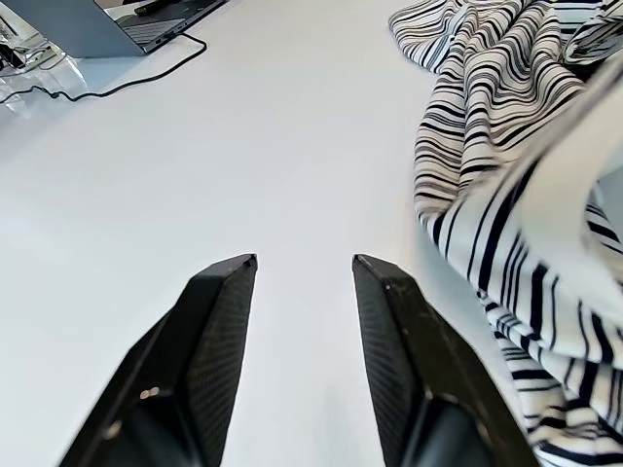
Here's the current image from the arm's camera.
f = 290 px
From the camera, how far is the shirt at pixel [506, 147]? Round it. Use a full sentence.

The picture puts the shirt at pixel [506, 147] at a depth of 18 cm.

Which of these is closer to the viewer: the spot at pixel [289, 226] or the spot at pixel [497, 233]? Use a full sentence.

Measured from the camera, the closer of the spot at pixel [289, 226] and the spot at pixel [497, 233] is the spot at pixel [497, 233].

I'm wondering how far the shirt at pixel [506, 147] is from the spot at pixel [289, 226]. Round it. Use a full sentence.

The distance of the spot at pixel [289, 226] from the shirt at pixel [506, 147] is about 14 cm.

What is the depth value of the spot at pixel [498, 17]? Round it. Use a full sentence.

The distance between the lens and the spot at pixel [498, 17] is 26 cm.

